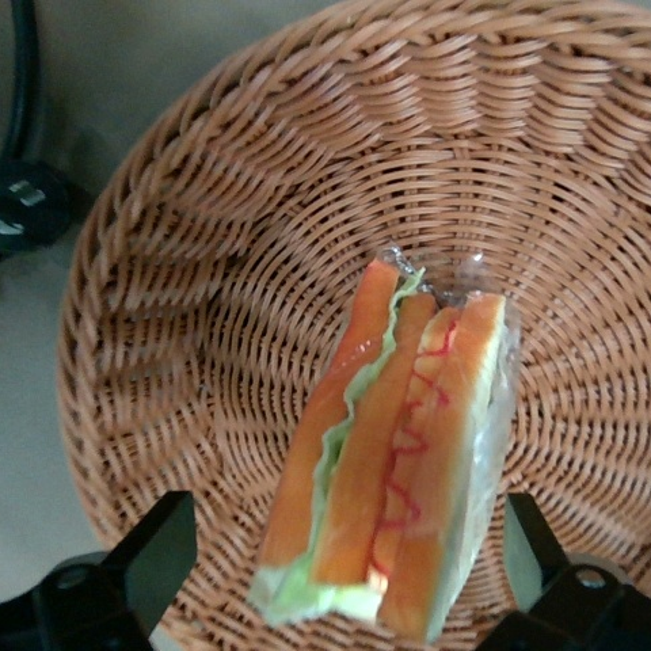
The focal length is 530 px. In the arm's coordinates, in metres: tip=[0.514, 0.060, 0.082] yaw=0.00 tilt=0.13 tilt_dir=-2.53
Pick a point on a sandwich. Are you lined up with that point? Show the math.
Sandwich: pixel (389, 461)
Where the gripper would land: (354, 501)
Gap right in the picture ≈ 0.014 m
Gap up in the picture ≈ 0.028 m
Picture right, in the arm's axes = (cos(yaw), sin(yaw)) = (cos(0.00), sin(0.00)) = (1.000, 0.000)
Picture up, in the arm's axes = (-sin(yaw), cos(yaw)) = (0.000, 1.000)
Move = gap right · picture right + gap up · picture up = 0.014 · (1.000, 0.000) + 0.028 · (0.000, 1.000) = (0.014, 0.028) m
New position = tip + move = (0.514, 0.060) + (0.014, 0.028) = (0.528, 0.088) m
Distance to move = √(0.014² + 0.028²) = 0.031 m
Lined up (within 0.02 m)? 0.031 ≥ 0.02, so no
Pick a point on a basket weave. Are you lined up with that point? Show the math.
Basket weave: pixel (606, 229)
Where the gripper would land: (354, 501)
Gap right in the picture ≈ 0.088 m
Gap up in the picture ≈ 0.079 m
Picture right, in the arm's axes = (cos(yaw), sin(yaw)) = (cos(0.00), sin(0.00)) = (1.000, 0.000)
Picture up, in the arm's axes = (-sin(yaw), cos(yaw)) = (0.000, 1.000)
Move = gap right · picture right + gap up · picture up = 0.088 · (1.000, 0.000) + 0.079 · (0.000, 1.000) = (0.088, 0.079) m
New position = tip + move = (0.514, 0.060) + (0.088, 0.079) = (0.602, 0.139) m
Distance to move = √(0.088² + 0.079²) = 0.118 m
Lined up (within 0.02 m)? 0.118 ≥ 0.02, so no
